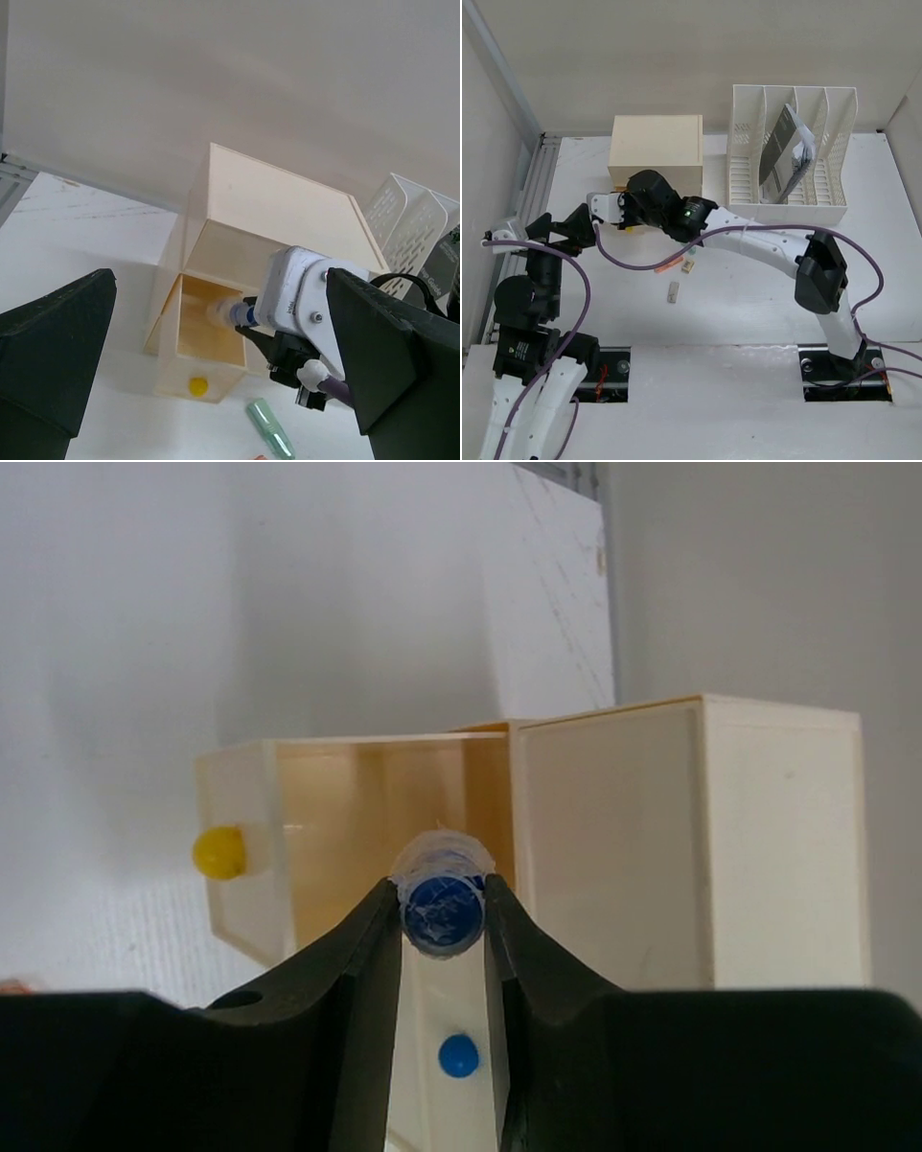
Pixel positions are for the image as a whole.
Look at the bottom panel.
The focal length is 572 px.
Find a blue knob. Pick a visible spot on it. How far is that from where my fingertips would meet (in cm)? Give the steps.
Where the fingertips would meet: pixel (443, 884), depth ≈ 14.9 cm
Blue knob: pixel (456, 1055), depth ≈ 26.1 cm
Forward = object depth − fingertip depth = 26.1 − 14.9 = 11.2 cm
Right of the fingertips ≈ 0.2 cm
Down from the fingertips ≈ 9.3 cm
Straight-line distance = √(forward² + right² + down²) = √(11.2² + 0.2² + 9.3²) = 14.6 cm
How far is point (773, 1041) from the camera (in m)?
0.03
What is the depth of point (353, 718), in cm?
36.4
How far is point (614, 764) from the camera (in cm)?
19.6
